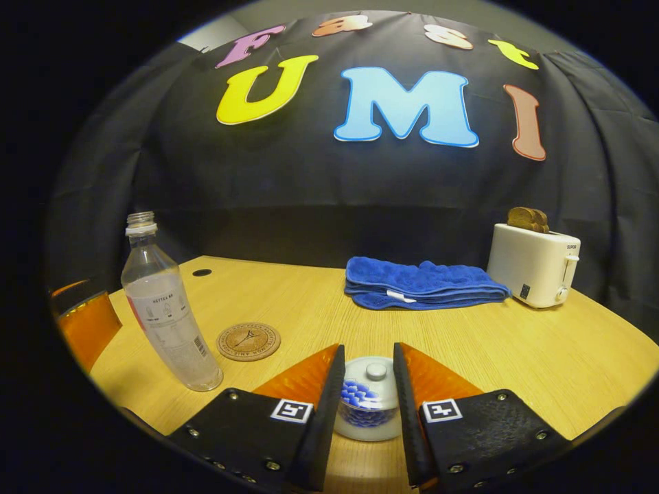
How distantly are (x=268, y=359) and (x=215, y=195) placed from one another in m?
0.621

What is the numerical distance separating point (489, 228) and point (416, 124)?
371mm

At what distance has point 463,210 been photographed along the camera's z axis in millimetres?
488

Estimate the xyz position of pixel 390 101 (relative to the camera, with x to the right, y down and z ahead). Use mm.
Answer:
(132, -419, 426)

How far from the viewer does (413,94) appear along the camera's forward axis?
397mm

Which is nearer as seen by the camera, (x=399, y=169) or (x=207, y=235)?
(x=399, y=169)

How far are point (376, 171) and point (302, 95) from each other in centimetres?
32.6

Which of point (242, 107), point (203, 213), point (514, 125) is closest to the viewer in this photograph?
point (514, 125)

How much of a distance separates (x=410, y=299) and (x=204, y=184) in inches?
29.13

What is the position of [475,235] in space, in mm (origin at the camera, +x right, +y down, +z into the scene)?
(390, -38, 499)

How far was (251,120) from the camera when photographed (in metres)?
0.524

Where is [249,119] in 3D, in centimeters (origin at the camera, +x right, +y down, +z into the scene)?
(-25.9, -42.3, 52.3)

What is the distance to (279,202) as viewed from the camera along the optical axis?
60.9 centimetres

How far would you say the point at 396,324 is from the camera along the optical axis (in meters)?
0.316

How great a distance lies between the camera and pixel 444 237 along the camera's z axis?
0.525 meters

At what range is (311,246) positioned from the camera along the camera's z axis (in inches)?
24.67

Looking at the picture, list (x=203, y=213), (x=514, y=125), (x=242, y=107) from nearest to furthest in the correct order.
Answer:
(x=514, y=125) → (x=242, y=107) → (x=203, y=213)

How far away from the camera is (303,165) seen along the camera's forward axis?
1.829ft

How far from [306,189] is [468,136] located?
460mm

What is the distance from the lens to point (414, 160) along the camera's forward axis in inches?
18.80

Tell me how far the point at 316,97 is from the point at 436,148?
0.349 m

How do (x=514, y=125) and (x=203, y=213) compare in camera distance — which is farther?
(x=203, y=213)

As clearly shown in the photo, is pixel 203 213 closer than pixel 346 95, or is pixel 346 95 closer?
pixel 346 95
